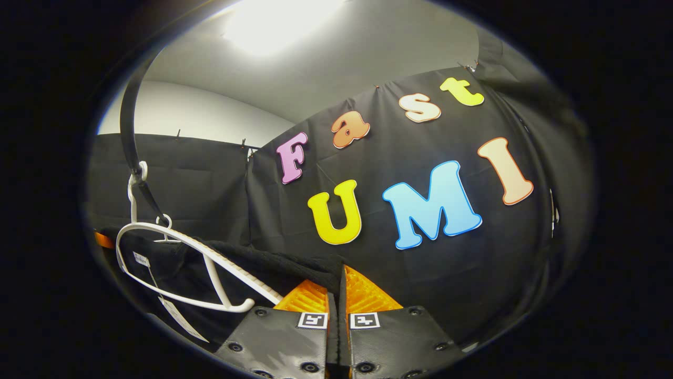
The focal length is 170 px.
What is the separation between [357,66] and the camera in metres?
1.70

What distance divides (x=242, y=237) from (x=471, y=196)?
1448mm

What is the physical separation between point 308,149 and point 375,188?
536 mm

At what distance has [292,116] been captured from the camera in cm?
264.6

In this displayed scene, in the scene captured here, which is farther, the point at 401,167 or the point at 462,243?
the point at 401,167

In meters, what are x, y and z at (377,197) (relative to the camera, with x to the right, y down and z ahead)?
(0.196, 0.022, 0.805)

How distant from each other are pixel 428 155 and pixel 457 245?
48.5 centimetres

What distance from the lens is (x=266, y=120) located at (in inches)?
88.89

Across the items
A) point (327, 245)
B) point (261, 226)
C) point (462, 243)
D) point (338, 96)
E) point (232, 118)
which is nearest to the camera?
point (462, 243)

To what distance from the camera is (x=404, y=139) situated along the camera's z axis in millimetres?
754

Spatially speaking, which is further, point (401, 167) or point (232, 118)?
point (232, 118)

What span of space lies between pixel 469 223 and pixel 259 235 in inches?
50.32

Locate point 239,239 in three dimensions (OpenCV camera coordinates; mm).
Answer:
(-723, 386, 1050)

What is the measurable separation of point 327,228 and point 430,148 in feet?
2.36

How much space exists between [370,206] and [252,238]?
3.022 feet

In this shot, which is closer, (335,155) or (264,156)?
(335,155)

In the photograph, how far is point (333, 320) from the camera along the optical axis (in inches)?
2.57

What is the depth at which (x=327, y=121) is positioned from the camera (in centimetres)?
101.4

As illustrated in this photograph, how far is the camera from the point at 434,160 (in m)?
0.68

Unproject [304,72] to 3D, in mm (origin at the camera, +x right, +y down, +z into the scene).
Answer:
(-446, -1826, 1670)

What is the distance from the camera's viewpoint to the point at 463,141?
61.0 cm

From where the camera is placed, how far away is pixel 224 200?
1064mm

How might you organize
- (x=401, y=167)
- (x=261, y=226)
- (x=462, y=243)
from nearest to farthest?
1. (x=462, y=243)
2. (x=401, y=167)
3. (x=261, y=226)
